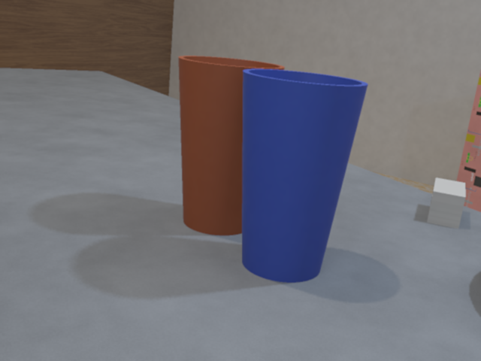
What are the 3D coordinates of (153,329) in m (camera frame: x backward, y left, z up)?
(-0.237, 0.038, -0.066)

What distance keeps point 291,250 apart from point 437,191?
6.87 inches

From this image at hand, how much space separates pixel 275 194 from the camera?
27.6 cm

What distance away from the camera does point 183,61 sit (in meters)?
0.323

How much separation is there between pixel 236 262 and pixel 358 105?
0.113m

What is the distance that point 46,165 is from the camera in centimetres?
46.2

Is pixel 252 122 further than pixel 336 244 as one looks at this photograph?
No

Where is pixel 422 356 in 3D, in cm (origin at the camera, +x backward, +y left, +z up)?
(-23.8, -8.1, -7.8)

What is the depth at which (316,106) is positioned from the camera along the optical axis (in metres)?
0.257

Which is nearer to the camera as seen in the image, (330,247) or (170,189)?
(330,247)

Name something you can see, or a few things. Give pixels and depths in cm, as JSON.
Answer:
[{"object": "block", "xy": [447, 203], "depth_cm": 40.5}]

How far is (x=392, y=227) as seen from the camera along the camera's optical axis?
0.395 meters

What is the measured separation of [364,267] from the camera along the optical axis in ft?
1.058

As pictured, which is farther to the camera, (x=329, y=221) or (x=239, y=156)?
(x=239, y=156)

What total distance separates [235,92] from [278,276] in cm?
10.9

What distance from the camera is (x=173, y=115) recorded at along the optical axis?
0.751m

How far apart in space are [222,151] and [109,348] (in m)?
0.143

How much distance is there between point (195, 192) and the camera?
34.3 centimetres
